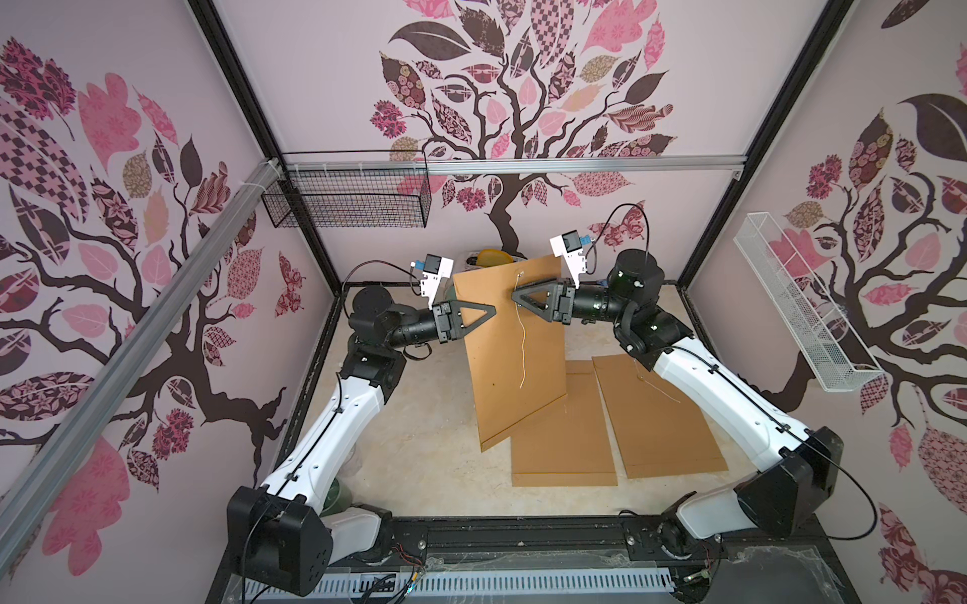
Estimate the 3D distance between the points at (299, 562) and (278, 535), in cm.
3.9
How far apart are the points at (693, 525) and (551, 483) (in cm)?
29.6
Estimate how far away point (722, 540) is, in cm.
77.5
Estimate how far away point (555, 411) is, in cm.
93.6
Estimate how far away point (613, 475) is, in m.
0.843
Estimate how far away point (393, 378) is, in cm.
56.5
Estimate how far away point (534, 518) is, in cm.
78.7
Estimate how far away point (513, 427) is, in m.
0.707
